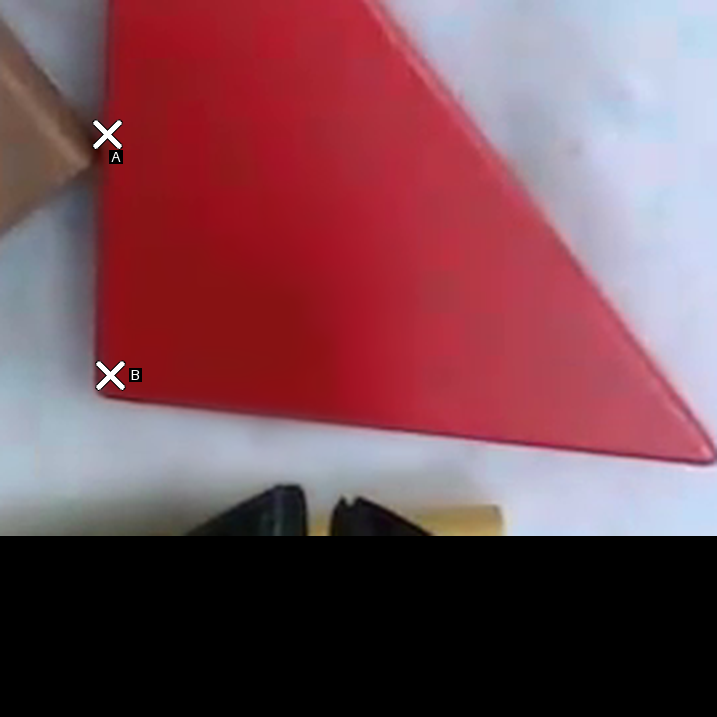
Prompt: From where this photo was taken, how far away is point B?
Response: 12.4 cm

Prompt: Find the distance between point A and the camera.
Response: 11.7 cm

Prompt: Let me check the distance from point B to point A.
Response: 2.5 cm

